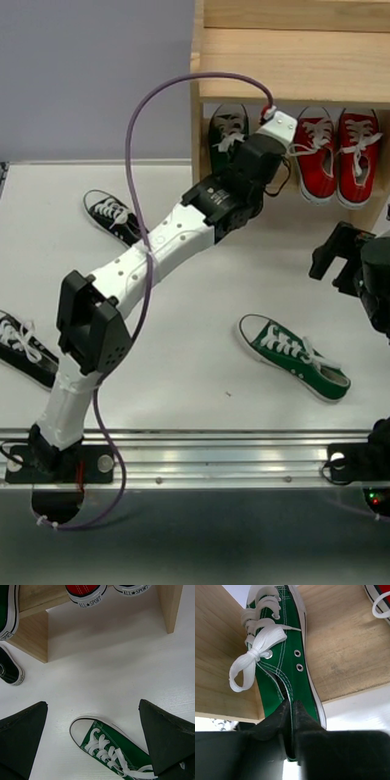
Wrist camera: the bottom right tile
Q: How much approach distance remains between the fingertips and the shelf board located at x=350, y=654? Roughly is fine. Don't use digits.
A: seventy-one millimetres
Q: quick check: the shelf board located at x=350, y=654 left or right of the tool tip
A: right
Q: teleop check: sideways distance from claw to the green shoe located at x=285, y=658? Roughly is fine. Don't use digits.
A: left: six millimetres
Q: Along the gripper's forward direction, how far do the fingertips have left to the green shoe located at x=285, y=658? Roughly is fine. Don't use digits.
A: thirty-two millimetres
